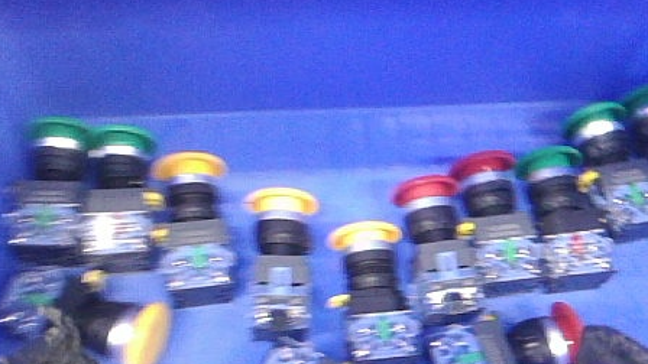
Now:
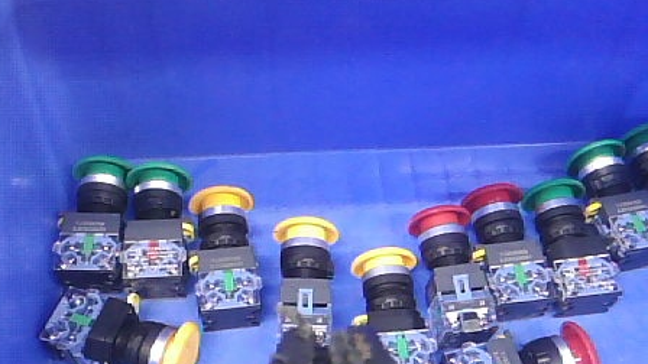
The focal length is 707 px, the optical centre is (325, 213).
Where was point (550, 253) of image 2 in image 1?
[542, 227]
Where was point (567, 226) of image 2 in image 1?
[561, 198]
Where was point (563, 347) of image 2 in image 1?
[553, 330]
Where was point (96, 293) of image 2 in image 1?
[54, 270]
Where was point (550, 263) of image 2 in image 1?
[542, 238]
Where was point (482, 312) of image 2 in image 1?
[469, 292]
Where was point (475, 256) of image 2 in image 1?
[462, 230]
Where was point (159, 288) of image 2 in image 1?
[124, 263]
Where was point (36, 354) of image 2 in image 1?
out of view
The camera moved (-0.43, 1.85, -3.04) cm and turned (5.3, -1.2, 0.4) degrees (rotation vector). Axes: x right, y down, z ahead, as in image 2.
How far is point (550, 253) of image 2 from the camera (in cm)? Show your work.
In image 1: (542, 227)
Lens distortion: small
Corrected for the turn = (542, 227) rotated by (-5.3, 1.2, -0.4) degrees = (560, 291)
Parallax in y = 291 − 253 = 38 px
Pixels from centre = 291 − 213 = 78 px
Depth = (focal length × move down − pixels from centre × move ahead) ÷ parallax = (707 × 1.85 − 78 × (-3.04)) ÷ 38 = (1307.95 − (-237.12)) ÷ 38 = 1545.07 ÷ 38 = 40.7 cm
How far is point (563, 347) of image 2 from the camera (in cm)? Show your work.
In image 1: (553, 330)
Lens distortion: small
Corrected for the turn = (553, 330) rotated by (-5.3, 1.2, -0.4) degrees = (575, 398)
Parallax in y = 398 − 347 = 51 px
Pixels from centre = 398 − 213 = 185 px
Depth = (focal length × move down − pixels from centre × move ahead) ÷ parallax = (707 × 1.85 − 185 × (-3.04)) ÷ 51 = (1307.95 − (-562.4)) ÷ 51 = 1870.35 ÷ 51 = 36.7 cm
